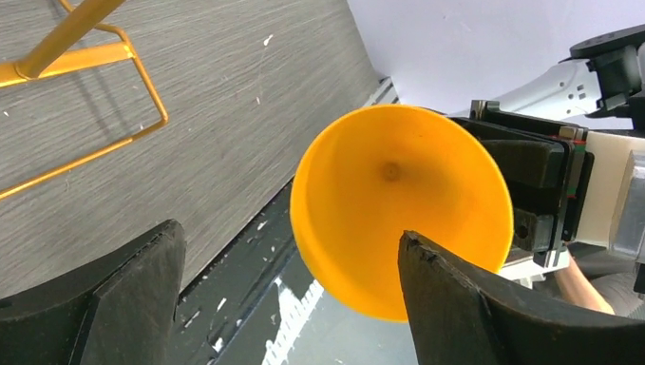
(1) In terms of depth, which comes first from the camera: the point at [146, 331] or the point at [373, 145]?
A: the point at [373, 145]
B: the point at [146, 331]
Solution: B
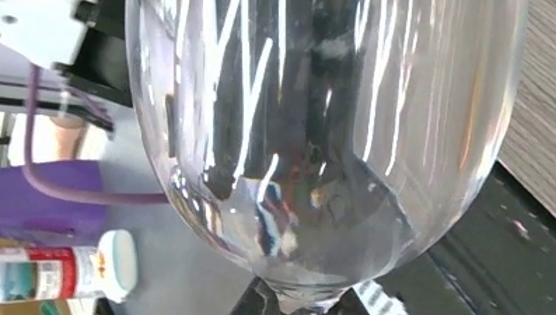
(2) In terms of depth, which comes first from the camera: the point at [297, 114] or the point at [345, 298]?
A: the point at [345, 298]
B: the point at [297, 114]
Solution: B
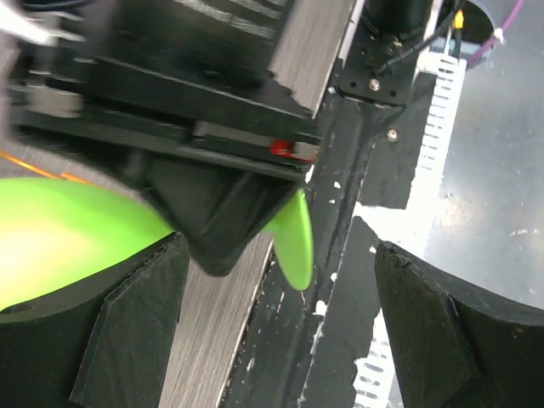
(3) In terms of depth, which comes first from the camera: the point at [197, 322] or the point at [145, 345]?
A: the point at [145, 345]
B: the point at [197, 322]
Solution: A
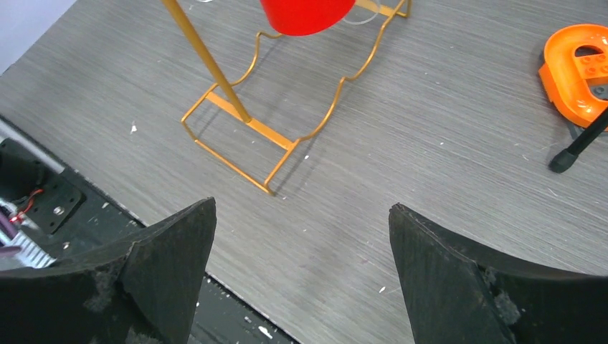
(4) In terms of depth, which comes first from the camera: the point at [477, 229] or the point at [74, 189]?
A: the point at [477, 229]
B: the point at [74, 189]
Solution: A
